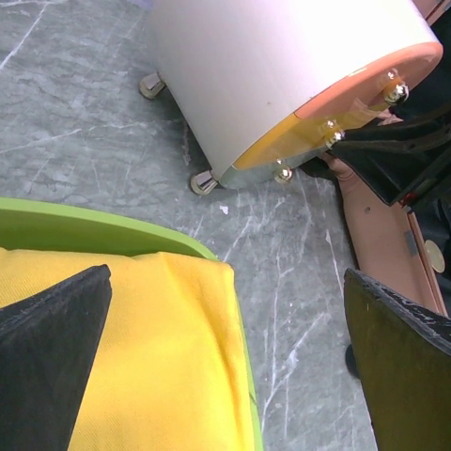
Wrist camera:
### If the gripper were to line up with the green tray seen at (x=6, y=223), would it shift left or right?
Left for the green tray seen at (x=6, y=223).

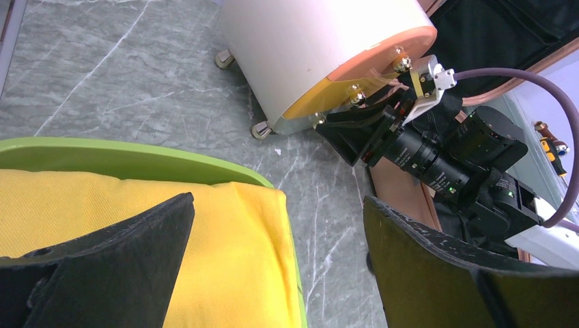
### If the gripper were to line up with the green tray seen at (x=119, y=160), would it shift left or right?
Left for the green tray seen at (x=119, y=160).

